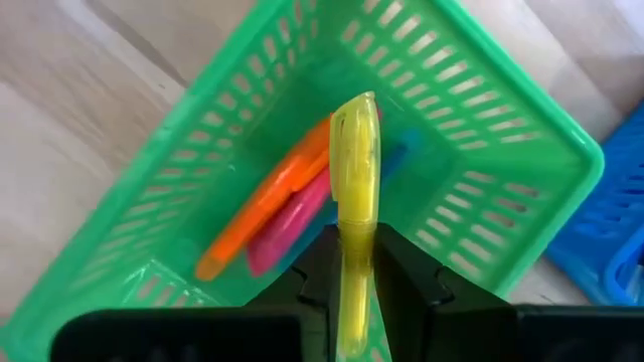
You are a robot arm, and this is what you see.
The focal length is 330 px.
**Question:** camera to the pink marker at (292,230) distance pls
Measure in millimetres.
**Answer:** 138 mm.

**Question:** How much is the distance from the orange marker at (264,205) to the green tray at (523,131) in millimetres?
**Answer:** 100 mm.

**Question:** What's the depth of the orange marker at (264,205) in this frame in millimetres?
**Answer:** 131 mm.

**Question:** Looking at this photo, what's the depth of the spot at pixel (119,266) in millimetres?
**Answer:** 115 mm.

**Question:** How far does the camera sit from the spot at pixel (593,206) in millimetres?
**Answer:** 141 mm.

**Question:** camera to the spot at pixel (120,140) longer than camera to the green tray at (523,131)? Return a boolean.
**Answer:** True

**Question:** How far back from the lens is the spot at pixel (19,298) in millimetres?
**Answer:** 139 mm.

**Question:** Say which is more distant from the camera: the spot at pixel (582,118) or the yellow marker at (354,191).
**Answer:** The spot at pixel (582,118).

